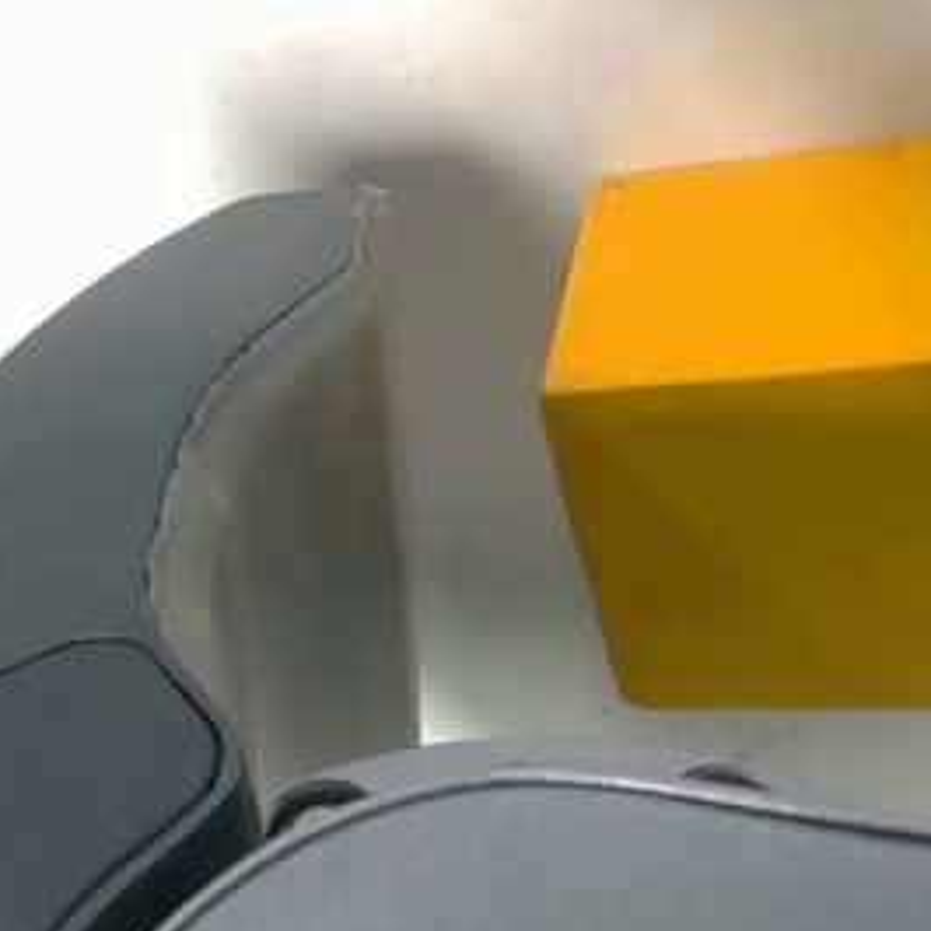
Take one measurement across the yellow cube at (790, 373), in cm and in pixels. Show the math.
True size ~ 5.4 cm
Edge pixels: (778, 160), (809, 705)
Size in pixels = sqrt((809 - 778)**2 + (705 - 160)**2) = 546 px
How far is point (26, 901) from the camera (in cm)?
6.3
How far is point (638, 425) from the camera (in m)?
0.118
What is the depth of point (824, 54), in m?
0.136
